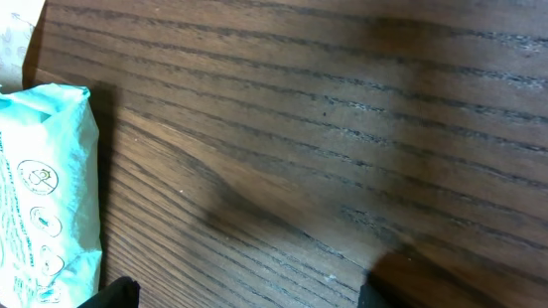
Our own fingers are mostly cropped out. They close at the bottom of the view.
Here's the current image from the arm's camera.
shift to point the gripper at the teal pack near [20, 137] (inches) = 3 to the left; 2 up
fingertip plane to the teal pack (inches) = 1
